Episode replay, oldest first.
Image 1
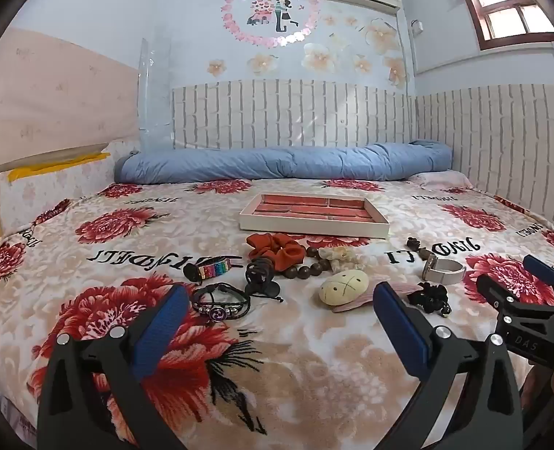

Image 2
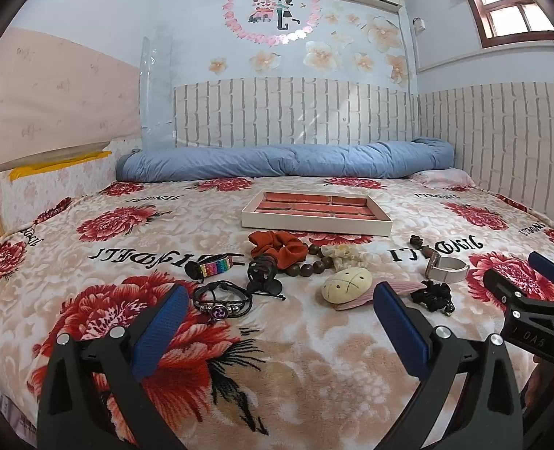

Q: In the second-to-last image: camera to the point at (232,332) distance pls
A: Its depth is about 22.2 centimeters.
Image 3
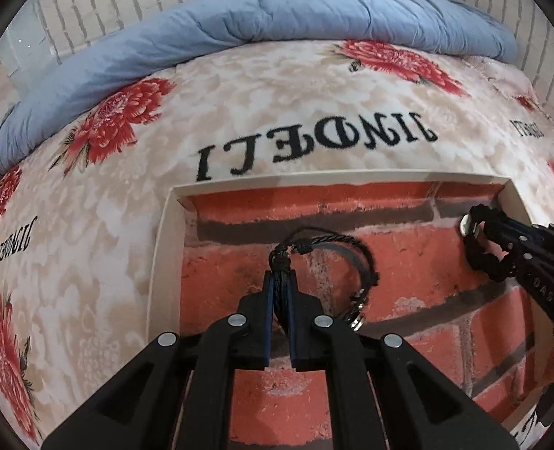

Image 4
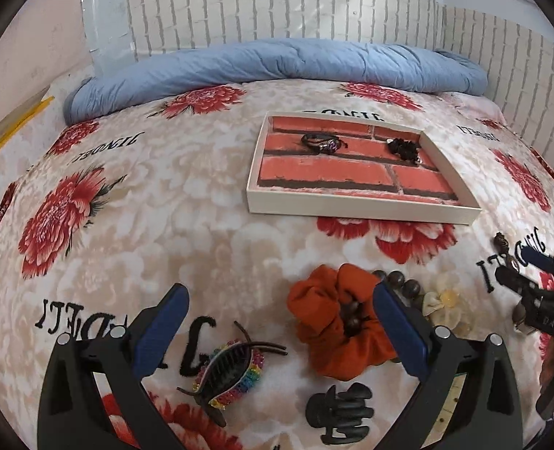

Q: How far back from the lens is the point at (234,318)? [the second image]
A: That's 24.0 centimeters.
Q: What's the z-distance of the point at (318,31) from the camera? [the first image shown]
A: Its depth is about 115.7 centimeters.
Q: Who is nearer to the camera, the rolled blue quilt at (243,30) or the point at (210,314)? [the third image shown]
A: Looks like the point at (210,314).
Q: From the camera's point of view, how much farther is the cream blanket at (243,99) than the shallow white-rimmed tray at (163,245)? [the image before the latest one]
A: Approximately 12.2 centimeters.
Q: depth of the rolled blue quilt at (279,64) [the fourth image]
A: Approximately 63.7 centimeters.
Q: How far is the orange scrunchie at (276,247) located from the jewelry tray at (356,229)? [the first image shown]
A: About 19.8 centimeters, straight-line.
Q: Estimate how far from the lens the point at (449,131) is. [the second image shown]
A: Approximately 107.5 centimeters.
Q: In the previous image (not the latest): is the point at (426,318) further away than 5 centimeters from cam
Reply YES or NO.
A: YES
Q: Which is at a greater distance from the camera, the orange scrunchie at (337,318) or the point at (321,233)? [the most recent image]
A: It would be the point at (321,233).
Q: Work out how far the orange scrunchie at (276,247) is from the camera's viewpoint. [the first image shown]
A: Looks like 36.3 centimeters.
